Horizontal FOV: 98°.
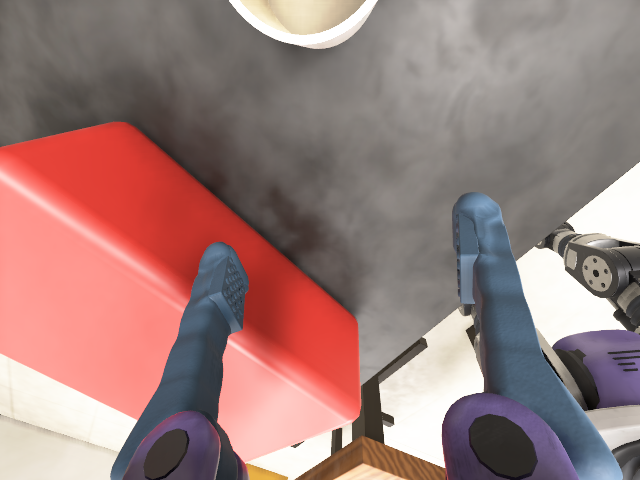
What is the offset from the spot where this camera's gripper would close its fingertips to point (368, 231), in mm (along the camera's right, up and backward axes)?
(31, 9, -95)

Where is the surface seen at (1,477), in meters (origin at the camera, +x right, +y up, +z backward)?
(-2.362, -1.761, -2.076)

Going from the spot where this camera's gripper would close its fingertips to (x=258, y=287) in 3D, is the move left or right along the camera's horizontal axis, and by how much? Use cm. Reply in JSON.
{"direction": "left", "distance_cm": 5.2}

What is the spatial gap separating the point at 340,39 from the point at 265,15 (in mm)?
37

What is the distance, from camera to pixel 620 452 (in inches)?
16.82

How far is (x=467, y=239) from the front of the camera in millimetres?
95

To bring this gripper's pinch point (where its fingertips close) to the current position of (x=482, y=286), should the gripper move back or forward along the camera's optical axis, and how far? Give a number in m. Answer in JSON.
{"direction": "back", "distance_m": 0.055}

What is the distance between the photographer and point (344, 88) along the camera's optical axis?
0.178 m

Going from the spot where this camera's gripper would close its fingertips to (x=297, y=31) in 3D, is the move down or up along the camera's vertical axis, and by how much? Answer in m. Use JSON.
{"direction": "up", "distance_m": 0.121}

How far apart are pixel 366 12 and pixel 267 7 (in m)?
0.074

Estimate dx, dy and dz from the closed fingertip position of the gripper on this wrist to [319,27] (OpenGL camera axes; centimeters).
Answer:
(-1.0, 12.2, -2.3)

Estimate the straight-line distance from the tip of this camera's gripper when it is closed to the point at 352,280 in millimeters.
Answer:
130

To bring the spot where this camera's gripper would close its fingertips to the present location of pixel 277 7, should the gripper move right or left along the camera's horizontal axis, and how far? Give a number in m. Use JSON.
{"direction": "left", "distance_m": 0.033}

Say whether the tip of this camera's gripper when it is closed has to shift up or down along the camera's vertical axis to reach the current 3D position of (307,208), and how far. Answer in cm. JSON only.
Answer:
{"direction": "up", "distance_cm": 2.7}

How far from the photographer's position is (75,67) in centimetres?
18.5

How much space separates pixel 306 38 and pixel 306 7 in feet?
0.223

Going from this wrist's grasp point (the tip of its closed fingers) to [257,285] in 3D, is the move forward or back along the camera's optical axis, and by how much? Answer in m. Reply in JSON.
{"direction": "forward", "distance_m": 0.058}

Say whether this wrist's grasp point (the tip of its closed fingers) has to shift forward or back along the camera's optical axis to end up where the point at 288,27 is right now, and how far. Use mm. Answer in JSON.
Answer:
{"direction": "forward", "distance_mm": 24}

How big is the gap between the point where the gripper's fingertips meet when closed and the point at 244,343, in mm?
85

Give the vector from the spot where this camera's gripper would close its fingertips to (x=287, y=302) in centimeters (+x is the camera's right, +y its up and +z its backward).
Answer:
(-3.3, -4.4, -7.2)
